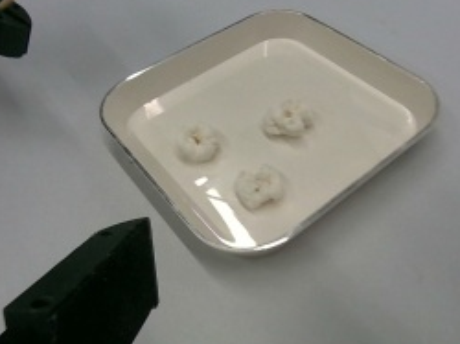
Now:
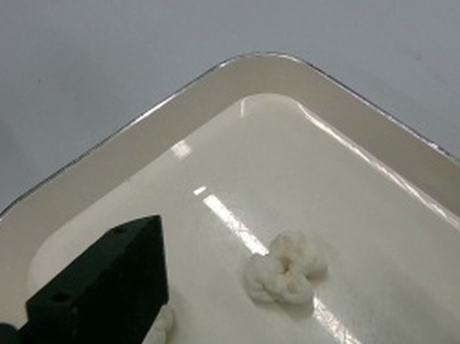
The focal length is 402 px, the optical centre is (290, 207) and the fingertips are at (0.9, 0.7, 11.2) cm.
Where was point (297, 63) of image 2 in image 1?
[301, 17]
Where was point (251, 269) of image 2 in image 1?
[267, 115]
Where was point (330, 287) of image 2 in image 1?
[314, 132]
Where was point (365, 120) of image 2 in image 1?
[340, 48]
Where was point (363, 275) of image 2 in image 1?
[334, 126]
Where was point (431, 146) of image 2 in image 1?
[378, 57]
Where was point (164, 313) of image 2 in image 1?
[212, 144]
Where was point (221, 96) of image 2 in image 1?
[252, 36]
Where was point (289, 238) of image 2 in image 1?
[291, 101]
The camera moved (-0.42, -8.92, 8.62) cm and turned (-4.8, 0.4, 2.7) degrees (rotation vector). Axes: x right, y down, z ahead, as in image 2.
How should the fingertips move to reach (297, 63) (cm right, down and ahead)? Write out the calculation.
In image 1: (301, 17)
Lens distortion: small
With the camera's turn undone = (301, 17) rotated by (4.8, -0.4, -2.7) degrees = (288, -26)
Disparity in y = -26 - 63 = -89 px
Pixels from centre = -26 - 207 = -233 px
Depth = (focal length × move down - pixels from centre × move ahead) / disparity = (402 × (-8.92) - (-233) × 8.62) / (-89) = (-3585.84 - (-2008.46)) / (-89) = -1577.38 / (-89) = 17.7 cm
Right of the camera = (x - centre x) × depth / focal length = (297 - 290) × 17.7 / 402 = 0.3 cm
Down from the camera = (y - centre y) × depth / focal length = (63 - 207) × 17.7 / 402 = -6.3 cm
From the fingertips = (right, down, depth) - fingertips = (0.3, -6.3, 17.7) - (0.9, 0.7, 11.2) = (-0.6, -7.0, 6.5) cm
Between the fingers? no
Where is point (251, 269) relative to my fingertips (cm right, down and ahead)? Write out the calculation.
In image 1: (267, 115)
Lens distortion: small
With the camera's turn undone = (267, 115) rotated by (4.8, -0.4, -2.7) degrees = (258, 80)
Disparity in y = 80 - 269 = -189 px
Pixels from centre = 80 - 207 = -127 px
Depth = (focal length × move down - pixels from centre × move ahead) / disparity = (402 × (-8.92) - (-127) × 8.62) / (-189) = (-3585.84 - (-1094.74)) / (-189) = -2491.1 / (-189) = 13.2 cm
Right of the camera = (x - centre x) × depth / focal length = (251 - 290) × 13.2 / 402 = -1.3 cm
Down from the camera = (y - centre y) × depth / focal length = (269 - 207) × 13.2 / 402 = 2.0 cm
From the fingertips = (right, down, depth) - fingertips = (-1.3, 2.0, 13.2) - (0.9, 0.7, 11.2) = (-2.2, 1.3, 2.0) cm
Between the fingers? no
